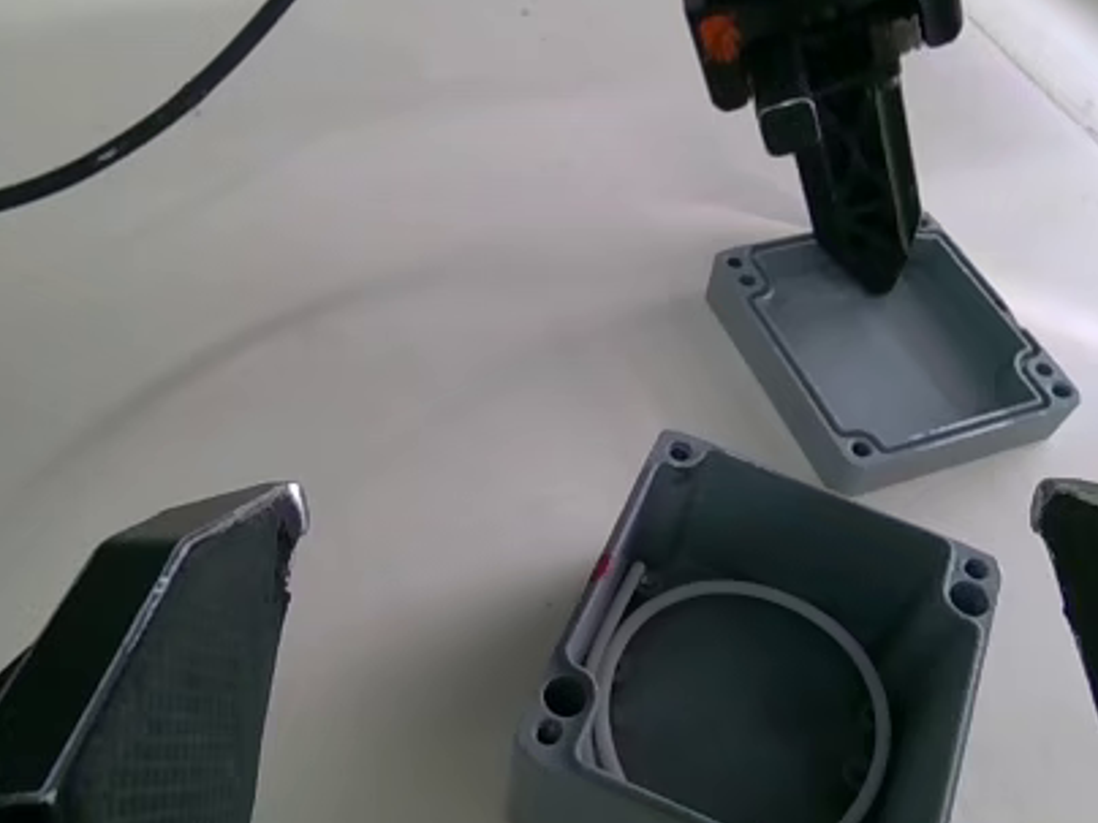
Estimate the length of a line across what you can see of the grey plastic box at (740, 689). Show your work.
Physical size ≈ 7.0 cm
Opposite edges: (575, 616), (955, 785)
Size in the image = √((955 - 575)² + (785 - 616)²) = 416 px
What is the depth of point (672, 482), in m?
0.213
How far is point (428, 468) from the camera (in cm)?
25.4
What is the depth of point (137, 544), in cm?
7.6
